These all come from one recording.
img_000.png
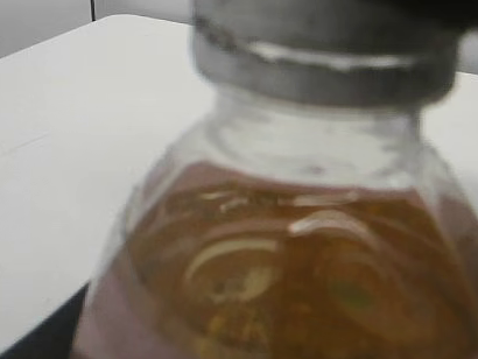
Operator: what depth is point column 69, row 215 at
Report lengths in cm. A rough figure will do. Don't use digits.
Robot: Thirty-four centimetres.
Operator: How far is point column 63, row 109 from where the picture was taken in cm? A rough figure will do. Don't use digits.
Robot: Forty-five centimetres.
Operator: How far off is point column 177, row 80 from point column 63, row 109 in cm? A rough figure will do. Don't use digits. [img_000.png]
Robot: Ten centimetres.
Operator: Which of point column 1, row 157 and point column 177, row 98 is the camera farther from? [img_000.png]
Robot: Point column 177, row 98.
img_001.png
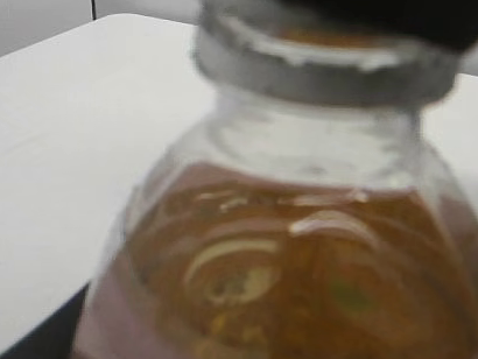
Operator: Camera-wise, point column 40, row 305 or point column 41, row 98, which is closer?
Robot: Point column 40, row 305.
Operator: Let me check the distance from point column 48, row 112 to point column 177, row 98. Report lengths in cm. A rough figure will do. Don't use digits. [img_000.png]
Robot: Ten centimetres.
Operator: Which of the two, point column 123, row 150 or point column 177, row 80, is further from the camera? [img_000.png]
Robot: Point column 177, row 80.
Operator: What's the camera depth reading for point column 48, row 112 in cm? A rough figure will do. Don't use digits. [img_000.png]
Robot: Forty-five centimetres.
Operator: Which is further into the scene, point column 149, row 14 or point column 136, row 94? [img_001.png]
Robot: Point column 149, row 14.
